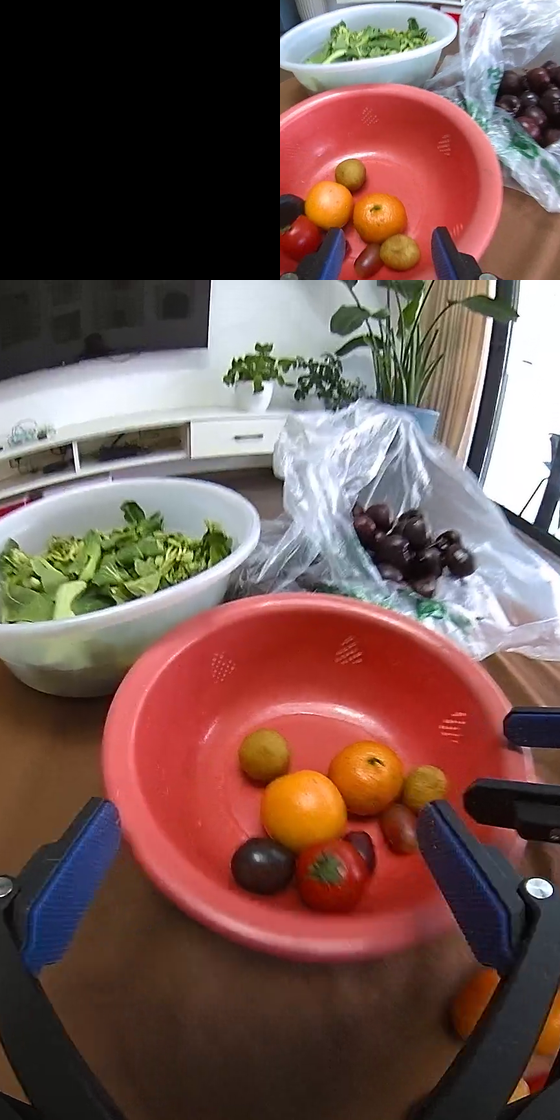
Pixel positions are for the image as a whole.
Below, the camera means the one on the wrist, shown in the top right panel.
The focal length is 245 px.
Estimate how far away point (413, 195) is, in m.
0.207
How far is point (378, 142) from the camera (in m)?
0.238
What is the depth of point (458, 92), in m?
0.220
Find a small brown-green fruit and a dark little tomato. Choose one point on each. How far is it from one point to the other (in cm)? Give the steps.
Small brown-green fruit: pixel (399, 252), depth: about 15.5 cm
Dark little tomato: pixel (369, 260), depth: about 16.2 cm
Gap in the image plane: about 2.3 cm
Depth gap = 16.2 - 15.5 = 0.7 cm
Straight-line distance = sqrt(gap in the image plane^2 + depth gap^2) = sqrt(2.3^2 + 0.7^2) = 2.4 cm
